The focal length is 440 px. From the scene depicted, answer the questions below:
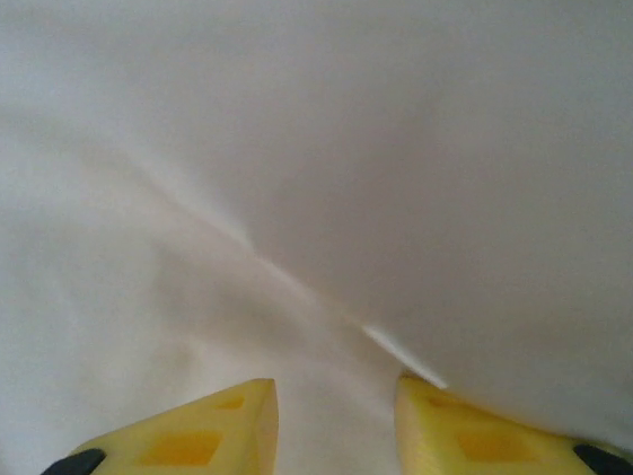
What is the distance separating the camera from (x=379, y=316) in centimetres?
9.6

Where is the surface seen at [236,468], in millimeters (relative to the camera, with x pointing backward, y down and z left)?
(-61, 32, 11)

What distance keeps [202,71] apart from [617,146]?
7.7 cm

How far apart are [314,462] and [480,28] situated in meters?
0.112

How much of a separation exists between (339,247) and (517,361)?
41 mm

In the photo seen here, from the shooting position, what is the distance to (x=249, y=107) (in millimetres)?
91

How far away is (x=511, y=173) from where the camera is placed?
71mm

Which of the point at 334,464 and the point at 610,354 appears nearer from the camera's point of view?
the point at 610,354

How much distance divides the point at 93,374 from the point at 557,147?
156 millimetres

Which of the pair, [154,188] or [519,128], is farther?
[154,188]

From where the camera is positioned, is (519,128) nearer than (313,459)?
Yes

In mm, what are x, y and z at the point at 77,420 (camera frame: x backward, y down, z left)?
(-156, 64, 84)

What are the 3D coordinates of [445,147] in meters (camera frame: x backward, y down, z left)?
(-0.074, -0.015, -0.022)

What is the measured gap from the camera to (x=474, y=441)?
2.75 inches

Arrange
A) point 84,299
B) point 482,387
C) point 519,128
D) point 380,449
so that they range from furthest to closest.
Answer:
point 84,299 > point 380,449 > point 482,387 > point 519,128

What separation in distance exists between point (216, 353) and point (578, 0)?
0.388 ft

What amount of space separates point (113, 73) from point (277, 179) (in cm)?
5.0

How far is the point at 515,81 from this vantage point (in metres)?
0.065

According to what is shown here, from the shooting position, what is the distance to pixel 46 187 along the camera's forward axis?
0.141 m

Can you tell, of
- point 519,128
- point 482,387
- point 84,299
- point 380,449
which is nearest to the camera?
point 519,128

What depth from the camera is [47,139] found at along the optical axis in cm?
13.1

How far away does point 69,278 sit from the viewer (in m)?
0.153

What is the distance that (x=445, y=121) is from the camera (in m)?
0.073
